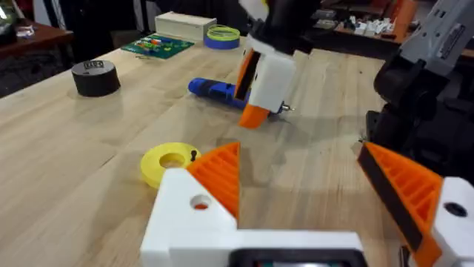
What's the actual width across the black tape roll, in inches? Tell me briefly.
Maybe 3.3 in.
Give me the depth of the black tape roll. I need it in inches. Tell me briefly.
It's 21.5 in away.
